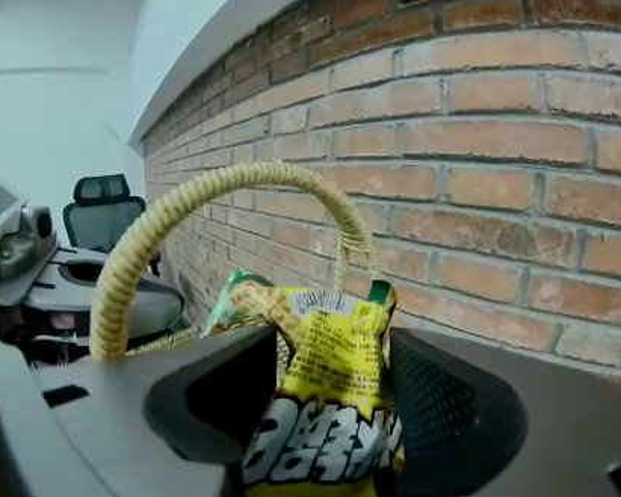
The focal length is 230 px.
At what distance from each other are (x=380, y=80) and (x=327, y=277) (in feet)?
1.155

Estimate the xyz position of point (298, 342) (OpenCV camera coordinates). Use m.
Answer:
(-0.005, 0.038, 0.092)

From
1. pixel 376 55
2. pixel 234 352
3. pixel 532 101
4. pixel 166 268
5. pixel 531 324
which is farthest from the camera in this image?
pixel 166 268

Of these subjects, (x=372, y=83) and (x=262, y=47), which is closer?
(x=372, y=83)

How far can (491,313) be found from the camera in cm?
25.0

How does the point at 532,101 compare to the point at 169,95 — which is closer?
the point at 532,101

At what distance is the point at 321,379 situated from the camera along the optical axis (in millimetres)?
88

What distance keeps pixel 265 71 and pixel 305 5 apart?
0.174m

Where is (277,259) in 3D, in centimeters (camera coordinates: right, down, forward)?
(-7.8, 2.6, 54.2)

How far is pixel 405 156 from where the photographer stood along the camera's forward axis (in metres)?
0.283

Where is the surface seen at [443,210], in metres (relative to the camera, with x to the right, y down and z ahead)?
(0.174, -0.046, 0.268)

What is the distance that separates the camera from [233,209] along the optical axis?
25.38 inches

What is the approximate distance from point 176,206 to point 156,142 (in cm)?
167.8

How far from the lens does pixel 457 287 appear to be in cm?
27.7

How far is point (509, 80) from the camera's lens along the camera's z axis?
165 mm

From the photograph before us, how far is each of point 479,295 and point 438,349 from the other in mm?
260

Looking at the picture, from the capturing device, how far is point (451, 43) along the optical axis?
0.629ft

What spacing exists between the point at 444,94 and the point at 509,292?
0.878 ft

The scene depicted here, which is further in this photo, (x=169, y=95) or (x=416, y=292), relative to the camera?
(x=169, y=95)

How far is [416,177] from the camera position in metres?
0.281

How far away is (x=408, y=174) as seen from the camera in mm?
287

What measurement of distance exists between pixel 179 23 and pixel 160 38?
26.1 centimetres

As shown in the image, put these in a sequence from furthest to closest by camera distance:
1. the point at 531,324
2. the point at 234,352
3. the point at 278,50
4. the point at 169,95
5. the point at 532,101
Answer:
the point at 169,95 → the point at 278,50 → the point at 531,324 → the point at 532,101 → the point at 234,352
